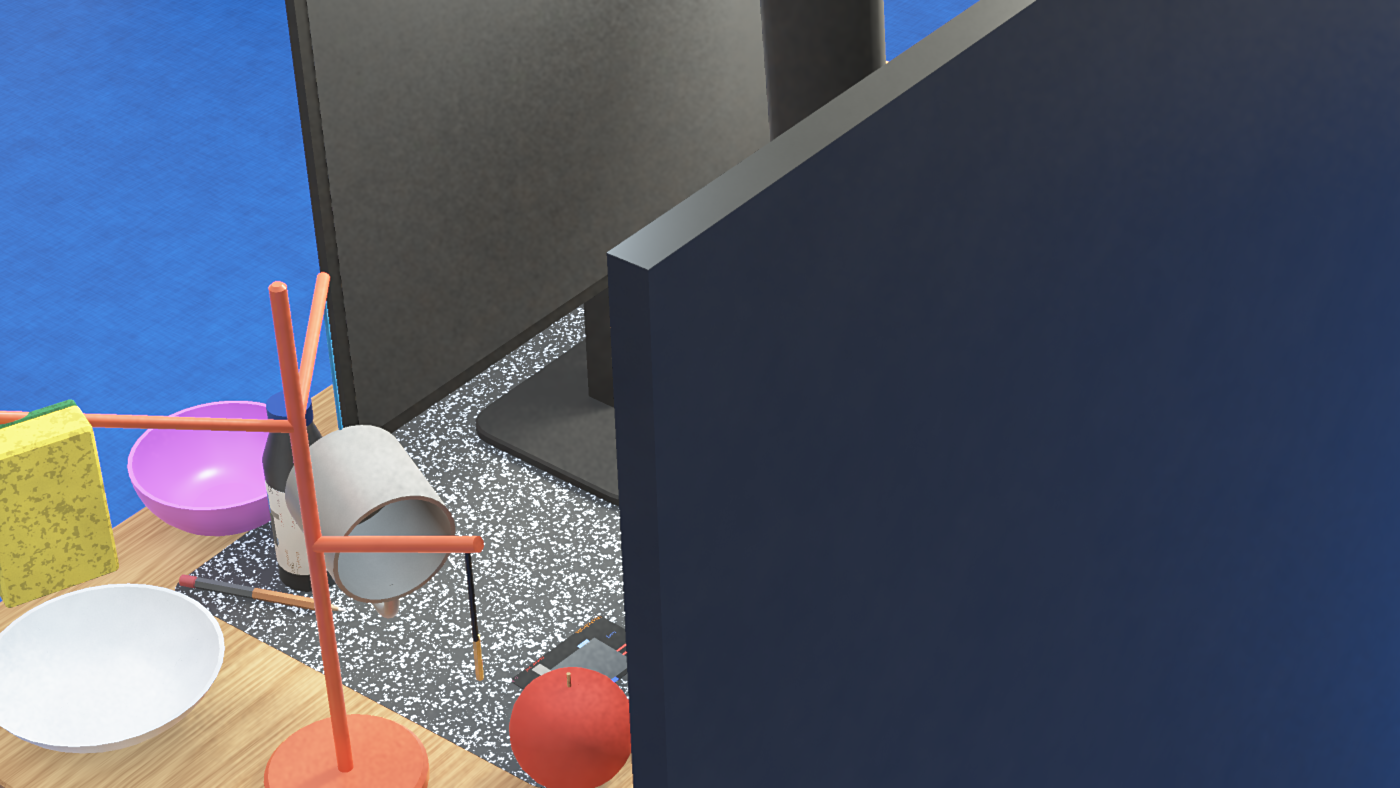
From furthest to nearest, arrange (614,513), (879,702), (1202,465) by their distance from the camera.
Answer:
1. (614,513)
2. (1202,465)
3. (879,702)

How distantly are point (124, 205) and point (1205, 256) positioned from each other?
2.466m

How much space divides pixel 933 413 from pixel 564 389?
0.748 meters

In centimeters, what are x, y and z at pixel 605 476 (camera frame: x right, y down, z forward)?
(-6.8, 5.9, 177.1)

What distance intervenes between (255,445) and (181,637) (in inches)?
8.15

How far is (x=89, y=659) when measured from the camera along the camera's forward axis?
64.18 inches

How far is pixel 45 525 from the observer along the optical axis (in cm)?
128.6

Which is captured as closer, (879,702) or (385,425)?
(879,702)

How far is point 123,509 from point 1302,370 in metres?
1.785

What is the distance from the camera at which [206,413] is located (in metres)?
1.787

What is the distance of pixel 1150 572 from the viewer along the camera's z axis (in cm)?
145.2

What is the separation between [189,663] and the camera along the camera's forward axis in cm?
161.4

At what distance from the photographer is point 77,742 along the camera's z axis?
156.5 cm

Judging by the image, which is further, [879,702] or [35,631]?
[35,631]

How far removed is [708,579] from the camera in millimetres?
1027

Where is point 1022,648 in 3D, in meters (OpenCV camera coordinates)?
(0.175, 0.138, 1.333)

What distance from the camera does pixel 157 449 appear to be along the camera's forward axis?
1769mm
